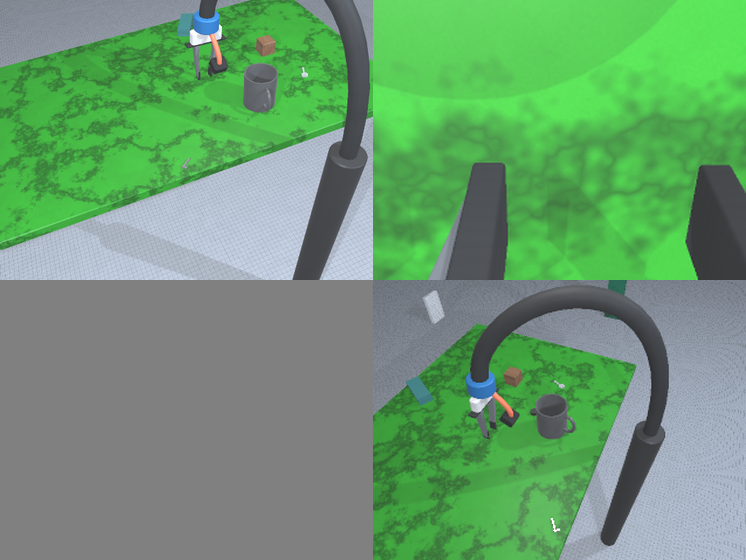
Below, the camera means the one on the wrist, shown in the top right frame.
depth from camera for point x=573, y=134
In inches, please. Roughly 4.3 inches
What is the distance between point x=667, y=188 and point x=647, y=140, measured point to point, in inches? Roughly 0.6 inches
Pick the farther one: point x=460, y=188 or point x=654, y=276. Point x=654, y=276
